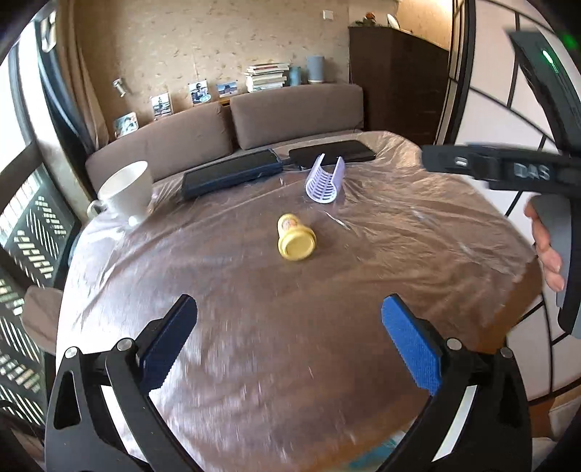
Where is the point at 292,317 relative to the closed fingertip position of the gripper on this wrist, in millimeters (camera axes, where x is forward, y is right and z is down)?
(42, 4, 29)

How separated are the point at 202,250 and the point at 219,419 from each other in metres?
0.17

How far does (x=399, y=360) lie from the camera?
13.9 centimetres

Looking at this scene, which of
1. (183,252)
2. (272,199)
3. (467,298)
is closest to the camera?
(467,298)

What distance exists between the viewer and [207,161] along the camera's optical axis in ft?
3.96

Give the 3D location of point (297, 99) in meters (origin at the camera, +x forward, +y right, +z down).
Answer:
(1.159, 0.058, -0.838)

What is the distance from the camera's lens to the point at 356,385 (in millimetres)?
131

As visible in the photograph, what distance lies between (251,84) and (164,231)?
52.85 inches

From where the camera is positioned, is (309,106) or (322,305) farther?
(309,106)

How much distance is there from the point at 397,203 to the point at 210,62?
147.1 centimetres

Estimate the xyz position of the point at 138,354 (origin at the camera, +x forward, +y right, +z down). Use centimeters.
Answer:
(6.0, -5.5, 4.2)

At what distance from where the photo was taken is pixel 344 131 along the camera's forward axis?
1389 millimetres

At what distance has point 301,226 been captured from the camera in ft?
0.64

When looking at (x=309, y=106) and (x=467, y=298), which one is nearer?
(x=467, y=298)

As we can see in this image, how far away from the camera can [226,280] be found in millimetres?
200

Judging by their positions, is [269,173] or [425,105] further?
[425,105]

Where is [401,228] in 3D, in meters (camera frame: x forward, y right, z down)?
(0.228, 0.127, -0.012)

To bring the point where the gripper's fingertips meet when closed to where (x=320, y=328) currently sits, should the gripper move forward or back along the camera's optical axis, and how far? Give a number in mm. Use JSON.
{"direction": "forward", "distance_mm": 35}

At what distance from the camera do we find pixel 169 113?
3.593 feet

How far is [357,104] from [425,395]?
163.3 cm

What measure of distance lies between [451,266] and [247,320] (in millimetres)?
210

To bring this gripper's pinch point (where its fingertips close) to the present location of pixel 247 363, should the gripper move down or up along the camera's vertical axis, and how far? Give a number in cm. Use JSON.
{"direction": "down", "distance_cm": 6.0}

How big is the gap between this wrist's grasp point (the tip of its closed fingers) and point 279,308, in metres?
0.05

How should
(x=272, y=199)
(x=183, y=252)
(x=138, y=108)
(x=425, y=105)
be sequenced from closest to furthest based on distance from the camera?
(x=183, y=252), (x=272, y=199), (x=138, y=108), (x=425, y=105)

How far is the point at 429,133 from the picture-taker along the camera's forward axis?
4.836 feet

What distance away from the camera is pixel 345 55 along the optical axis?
128.0 cm

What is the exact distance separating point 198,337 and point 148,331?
4.05 inches
